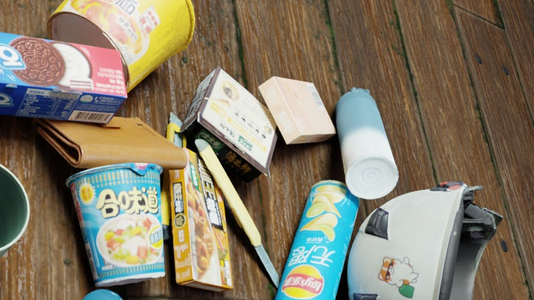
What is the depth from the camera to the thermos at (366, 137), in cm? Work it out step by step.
Edge pixels: (345, 93), (378, 198)
Actual size parallel to the image plane ≈ 15.2 cm
Size in pixels = √((378 - 345)² + (198 - 93)²) = 110 px
Focal length ≈ 600 px
Distance from the camera = focal length · actual size / size in pixels = 600 · 15.2 / 110 = 82.9 cm
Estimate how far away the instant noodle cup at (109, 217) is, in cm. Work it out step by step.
Edge pixels: (116, 164), (116, 285)
Actual size parallel to the image plane ≈ 12.1 cm
Size in pixels = 285 - 164 = 121 px
Distance from the camera = focal length · actual size / size in pixels = 600 · 12.1 / 121 = 60.0 cm
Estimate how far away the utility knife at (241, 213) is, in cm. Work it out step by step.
Edge pixels: (197, 139), (279, 282)
Actual size parallel to the image plane ≈ 19.7 cm
Size in pixels = √((279 - 197)² + (282 - 139)²) = 165 px
Distance from the camera = focal length · actual size / size in pixels = 600 · 19.7 / 165 = 71.6 cm
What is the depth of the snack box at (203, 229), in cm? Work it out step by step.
Edge pixels: (192, 151), (203, 289)
Actual size parallel to the image plane ≈ 15.6 cm
Size in pixels = √((203 - 192)² + (289 - 151)²) = 138 px
Distance from the camera = focal length · actual size / size in pixels = 600 · 15.6 / 138 = 67.8 cm
